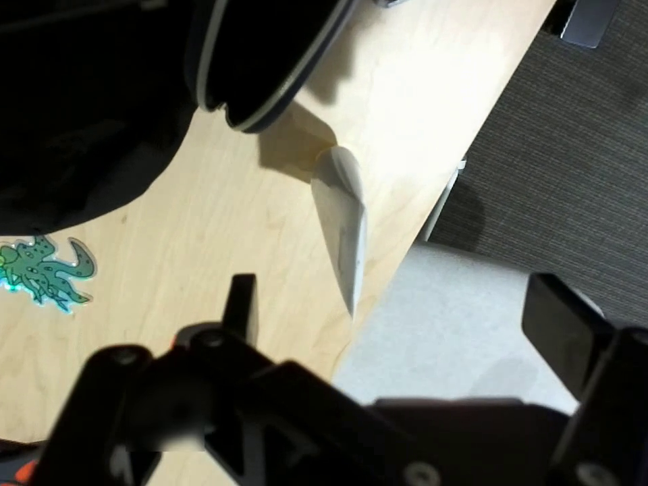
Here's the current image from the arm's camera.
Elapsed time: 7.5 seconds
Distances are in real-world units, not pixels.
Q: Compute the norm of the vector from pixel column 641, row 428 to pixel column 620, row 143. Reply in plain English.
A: They're about 121.8 centimeters apart.
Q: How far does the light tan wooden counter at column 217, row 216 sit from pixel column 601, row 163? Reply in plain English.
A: Estimated: 108.1 centimeters.
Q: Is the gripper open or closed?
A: It is open.
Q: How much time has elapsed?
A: 7.5 seconds have elapsed.
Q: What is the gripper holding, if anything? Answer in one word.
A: Nothing
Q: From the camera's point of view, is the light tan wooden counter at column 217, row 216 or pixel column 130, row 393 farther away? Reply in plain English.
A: The light tan wooden counter at column 217, row 216 is further.
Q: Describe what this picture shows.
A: A black gripper is seen over a light wooden surface with a black bag, a green creature sticker and a folded white piece of what looks like paper, next to a pale seat and a dark carpet.
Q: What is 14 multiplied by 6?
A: 14 multiplied by 6 is 84.
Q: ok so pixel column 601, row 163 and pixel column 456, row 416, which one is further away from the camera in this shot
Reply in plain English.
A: That's pixel column 601, row 163.
